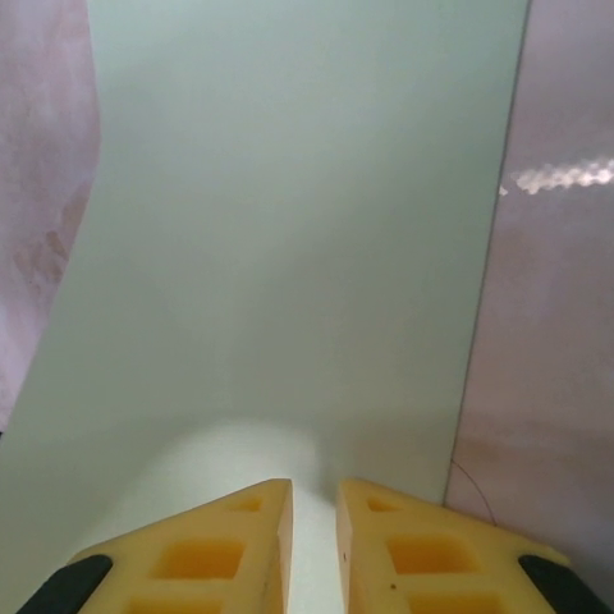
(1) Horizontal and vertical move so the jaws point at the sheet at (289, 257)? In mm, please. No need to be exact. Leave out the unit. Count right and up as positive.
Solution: [-5, +43]
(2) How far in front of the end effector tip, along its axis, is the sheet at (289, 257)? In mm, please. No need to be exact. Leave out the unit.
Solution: 13
